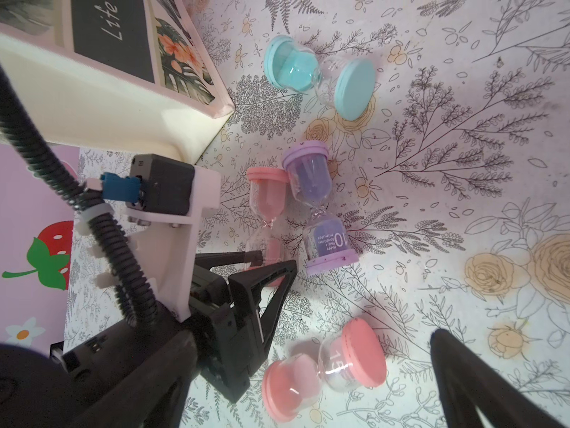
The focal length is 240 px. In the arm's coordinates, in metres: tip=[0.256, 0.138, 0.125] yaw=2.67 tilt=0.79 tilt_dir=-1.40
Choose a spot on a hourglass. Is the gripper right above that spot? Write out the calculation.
Hourglass: at (331, 253)
Where the gripper would land: (387, 296)
Offset right in the picture ≈ -0.031 m
Offset up in the picture ≈ 0.032 m
Picture right, in the arm's axes = (cos(yaw), sin(yaw)) = (cos(2.67), sin(2.67)) = (-0.891, 0.454)
Picture up, in the arm's axes = (-sin(yaw), cos(yaw)) = (-0.454, -0.891)
Move = offset right · picture right + offset up · picture up = -0.031 · (-0.891, 0.454) + 0.032 · (-0.454, -0.891) = (0.013, -0.043) m
Goal = tip + move = (0.256, 0.138) + (0.013, -0.043) = (0.269, 0.095) m
Length of the move = √(0.013² + (-0.043)²) = 0.045 m
Lined up (within 0.02 m)? 0.045 ≥ 0.02, so no
